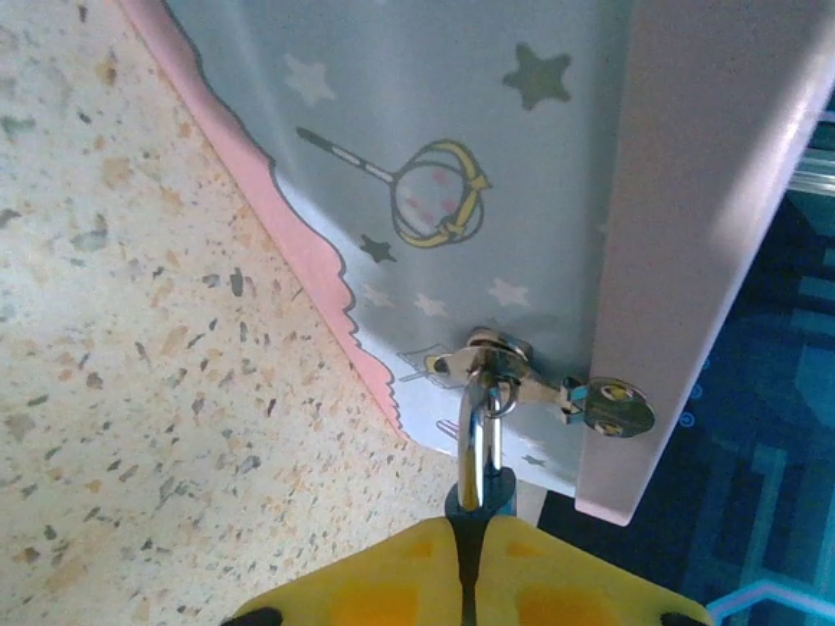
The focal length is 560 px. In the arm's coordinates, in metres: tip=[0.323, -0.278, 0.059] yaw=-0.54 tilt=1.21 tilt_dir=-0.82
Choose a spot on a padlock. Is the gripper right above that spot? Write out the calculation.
Padlock: pixel (483, 507)
Spot straight below the gripper: (233, 461)
Offset right in the image ≈ 0.003 m
Offset up in the image ≈ 0.009 m, ignoring height (the point only appears below the landing spot because of the viewpoint)
Image right, in the arm's axes = (cos(yaw), sin(yaw)) = (cos(-0.54), sin(-0.54)) = (0.858, -0.514)
Image up, in the arm's axes = (-sin(yaw), cos(yaw)) = (0.514, 0.858)
Move = offset right × image right + offset up × image up = 0.003 × (0.858, -0.514) + 0.009 × (0.514, 0.858) = (0.007, 0.006) m
Goal = tip + move = (0.323, -0.278) + (0.007, 0.006) = (0.330, -0.272) m
Distance to move = √(0.007² + 0.006²) = 0.009 m
Lined up (within 0.02 m)? 0.009 < 0.02, so yes
